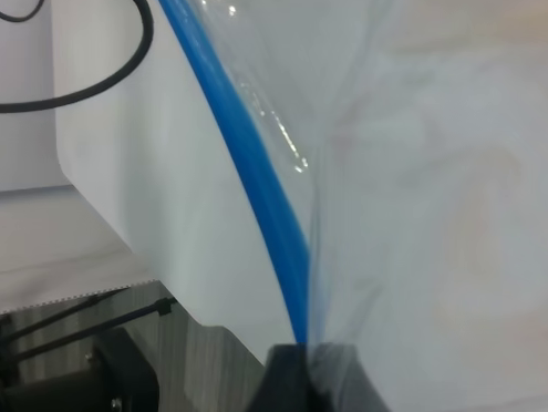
closer to camera (the spot at pixel [360, 198] vs the spot at pixel [195, 228]) = spot at pixel [360, 198]
distance between the spot at pixel [195, 228] and the spot at pixel [2, 44] (millimetres) = 458
more distant of the spot at pixel [159, 251] / the spot at pixel [2, 44] = spot at pixel [2, 44]
